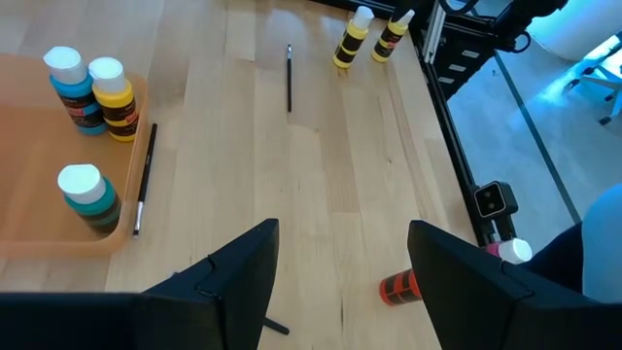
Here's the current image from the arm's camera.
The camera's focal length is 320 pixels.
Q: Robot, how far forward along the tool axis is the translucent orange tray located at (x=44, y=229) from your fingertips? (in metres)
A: 0.166 metres
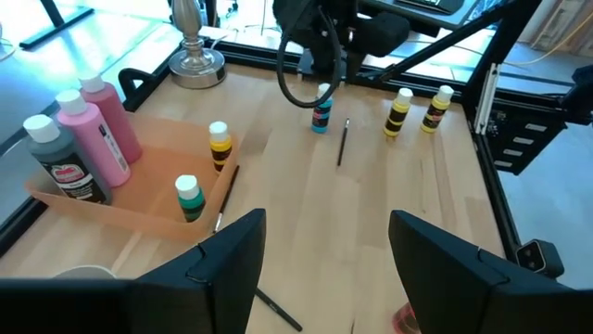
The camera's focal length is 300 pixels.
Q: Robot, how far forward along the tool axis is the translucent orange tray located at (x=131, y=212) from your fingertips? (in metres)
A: 0.251 metres
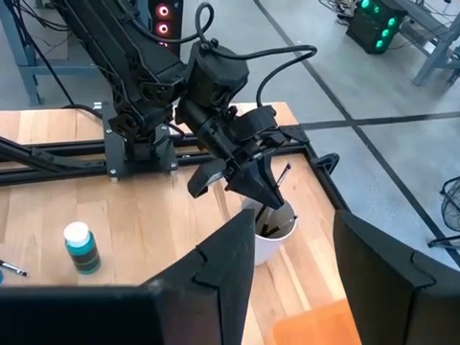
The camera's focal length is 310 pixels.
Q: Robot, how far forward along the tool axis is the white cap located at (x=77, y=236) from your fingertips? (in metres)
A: 0.245 metres
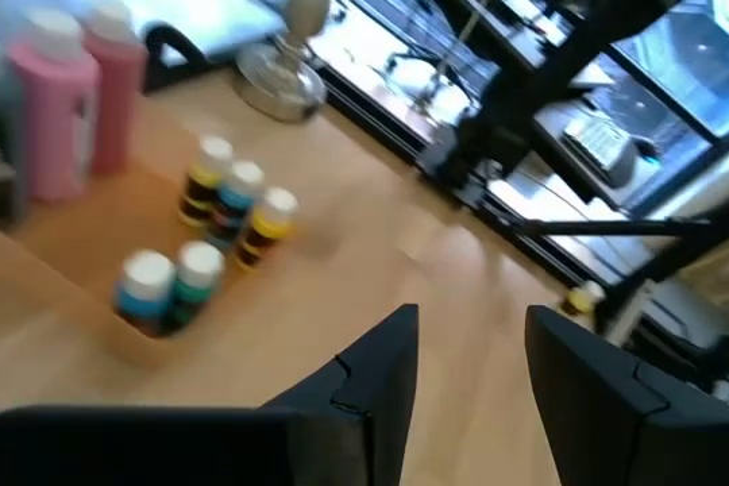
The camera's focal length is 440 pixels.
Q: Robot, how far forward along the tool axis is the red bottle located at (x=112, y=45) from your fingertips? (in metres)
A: 0.276 metres
